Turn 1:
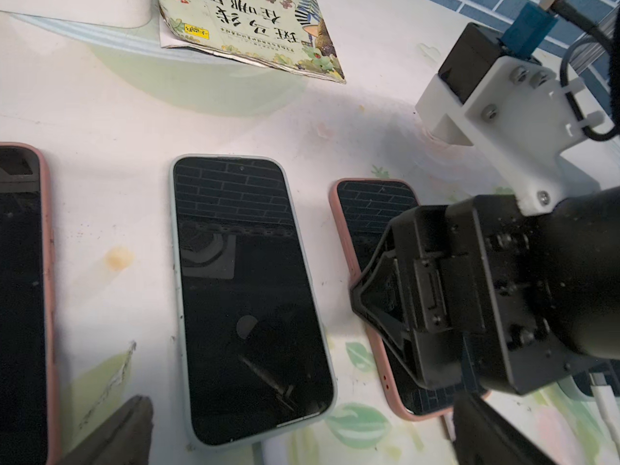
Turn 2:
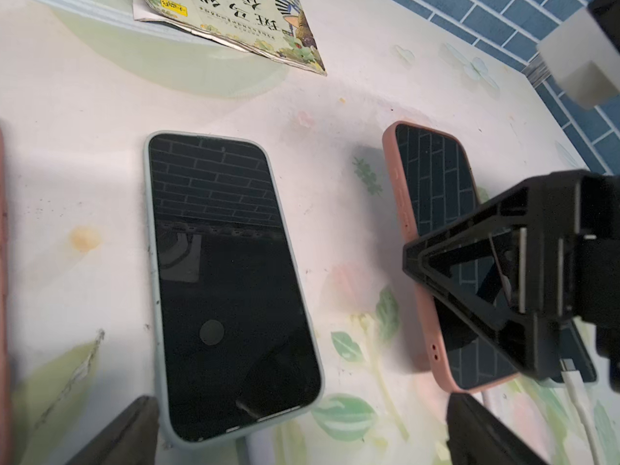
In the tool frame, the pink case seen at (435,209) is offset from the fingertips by 80 millimeters right, 2 millimeters up and 114 millimeters forward.
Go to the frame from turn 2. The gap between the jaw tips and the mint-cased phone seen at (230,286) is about 76 millimeters.
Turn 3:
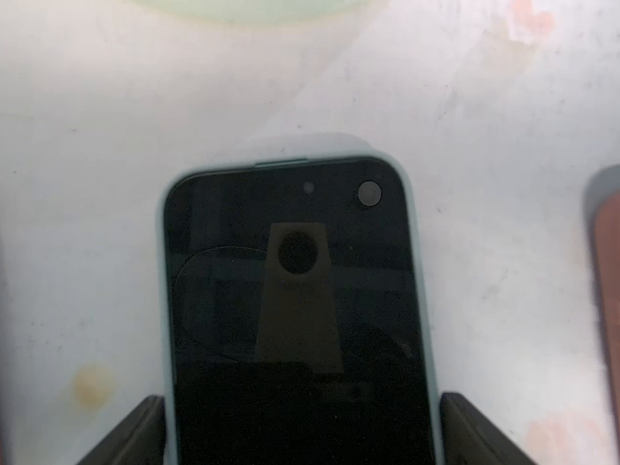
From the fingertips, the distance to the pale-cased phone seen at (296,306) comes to 26 millimeters.
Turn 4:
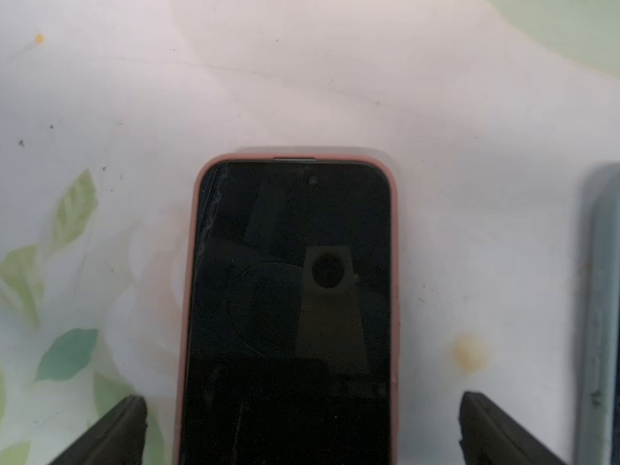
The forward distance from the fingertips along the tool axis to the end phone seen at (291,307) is 28 millimeters.
